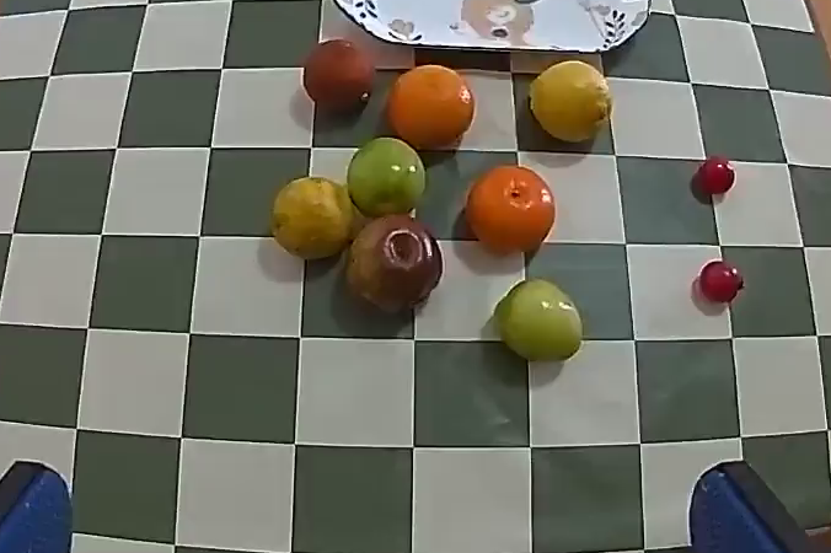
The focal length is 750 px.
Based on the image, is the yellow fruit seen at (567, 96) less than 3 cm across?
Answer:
no
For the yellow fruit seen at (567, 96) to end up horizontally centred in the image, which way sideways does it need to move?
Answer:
left
